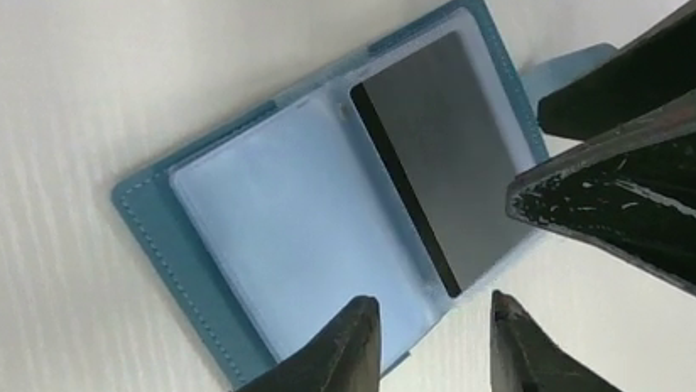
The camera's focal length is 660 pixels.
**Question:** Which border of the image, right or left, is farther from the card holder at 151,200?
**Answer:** Right

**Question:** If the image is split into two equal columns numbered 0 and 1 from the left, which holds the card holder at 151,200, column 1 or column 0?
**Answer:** Column 0

